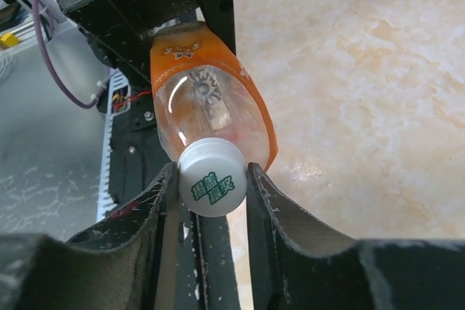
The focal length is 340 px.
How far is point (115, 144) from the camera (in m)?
0.474
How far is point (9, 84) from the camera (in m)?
0.688
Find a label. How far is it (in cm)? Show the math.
Location: (211, 187)
Edges: (196, 200), (228, 175)
Size in pixels = √((228 - 196)² + (200 - 175)²) = 41 px
Real size ≈ 1.7 cm
Distance from the camera = focal length × real size / size in pixels = 340 × 1.7 / 41 = 14.1 cm
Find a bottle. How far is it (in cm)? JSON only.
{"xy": [216, 131], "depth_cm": 15.7}
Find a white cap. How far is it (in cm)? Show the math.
Location: (211, 161)
Edges: (212, 138), (212, 216)
Size in pixels = 216 - 138 = 78 px
Real size ≈ 3.3 cm
Distance from the camera = focal length × real size / size in pixels = 340 × 3.3 / 78 = 14.4 cm
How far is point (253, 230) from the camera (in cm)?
11.4
